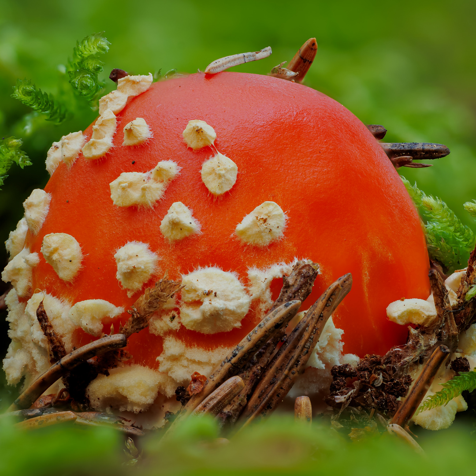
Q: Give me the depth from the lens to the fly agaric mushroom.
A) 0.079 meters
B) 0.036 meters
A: A
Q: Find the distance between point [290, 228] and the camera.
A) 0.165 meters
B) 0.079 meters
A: B
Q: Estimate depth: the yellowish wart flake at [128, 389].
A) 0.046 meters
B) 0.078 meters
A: B
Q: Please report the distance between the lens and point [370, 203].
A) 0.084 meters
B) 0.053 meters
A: A
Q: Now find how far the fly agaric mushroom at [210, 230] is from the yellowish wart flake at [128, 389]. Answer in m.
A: 0.019 meters.
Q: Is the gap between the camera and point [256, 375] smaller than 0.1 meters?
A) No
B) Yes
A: B
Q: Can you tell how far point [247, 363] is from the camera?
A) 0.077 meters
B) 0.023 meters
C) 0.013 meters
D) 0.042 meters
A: A
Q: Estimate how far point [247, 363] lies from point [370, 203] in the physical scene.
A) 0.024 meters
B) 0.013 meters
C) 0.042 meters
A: A
